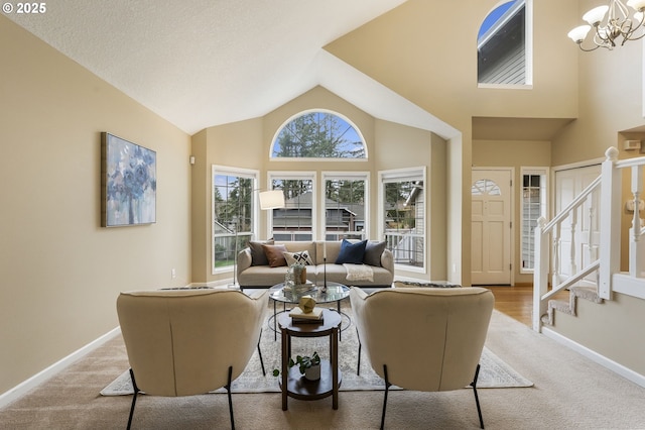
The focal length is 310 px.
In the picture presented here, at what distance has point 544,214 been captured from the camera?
5.11 metres

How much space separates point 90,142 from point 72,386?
6.34 ft

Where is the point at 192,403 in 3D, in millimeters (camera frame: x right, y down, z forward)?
(-859, 1247, 2082)

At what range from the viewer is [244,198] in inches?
215

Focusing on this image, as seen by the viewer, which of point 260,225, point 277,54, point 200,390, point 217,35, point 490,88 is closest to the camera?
point 200,390

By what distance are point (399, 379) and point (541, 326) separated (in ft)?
7.80

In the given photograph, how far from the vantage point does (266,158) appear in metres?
5.58

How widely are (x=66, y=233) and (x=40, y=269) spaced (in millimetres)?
327

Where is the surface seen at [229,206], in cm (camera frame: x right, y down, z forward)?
(-156, -14, 524)

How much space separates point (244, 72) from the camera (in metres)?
3.77

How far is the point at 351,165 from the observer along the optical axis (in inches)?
222

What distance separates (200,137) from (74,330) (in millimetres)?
3142

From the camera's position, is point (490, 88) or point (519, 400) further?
point (490, 88)

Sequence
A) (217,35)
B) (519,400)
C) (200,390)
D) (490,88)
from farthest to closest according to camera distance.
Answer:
(490,88)
(217,35)
(519,400)
(200,390)

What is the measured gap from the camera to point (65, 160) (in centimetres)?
248

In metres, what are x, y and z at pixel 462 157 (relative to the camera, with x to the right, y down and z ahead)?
(1.97, -0.80, 4.43)

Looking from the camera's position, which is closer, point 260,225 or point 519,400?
point 519,400

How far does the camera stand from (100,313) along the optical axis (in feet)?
9.48

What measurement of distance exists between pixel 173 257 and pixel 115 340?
4.78 feet

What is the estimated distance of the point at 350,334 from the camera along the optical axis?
3.17 meters

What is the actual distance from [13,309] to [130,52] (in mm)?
2103

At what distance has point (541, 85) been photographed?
4.47 meters
